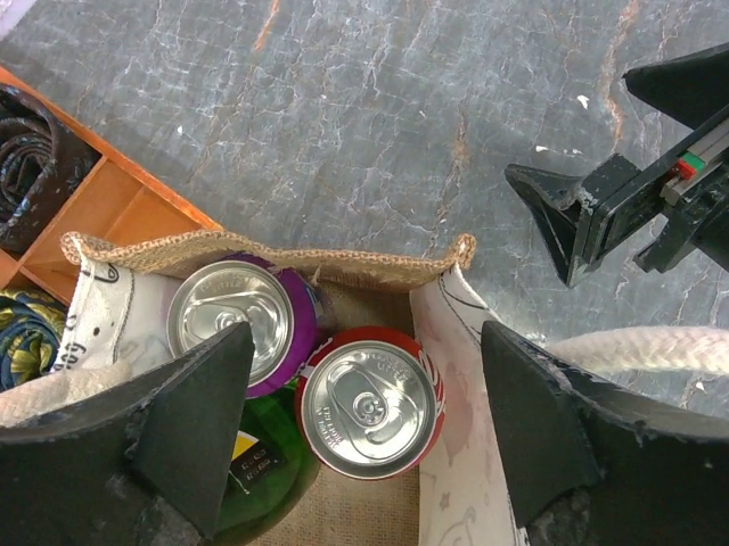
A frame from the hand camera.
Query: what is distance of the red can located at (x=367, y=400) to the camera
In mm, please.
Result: 177 mm.
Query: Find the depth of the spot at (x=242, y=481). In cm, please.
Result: 16.4 cm.
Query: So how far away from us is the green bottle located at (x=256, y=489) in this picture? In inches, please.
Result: 6.6 in.
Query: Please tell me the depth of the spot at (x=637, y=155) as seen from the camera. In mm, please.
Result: 304 mm.
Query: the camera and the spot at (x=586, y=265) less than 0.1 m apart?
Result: Nope.
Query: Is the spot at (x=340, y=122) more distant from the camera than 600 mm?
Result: Nope.
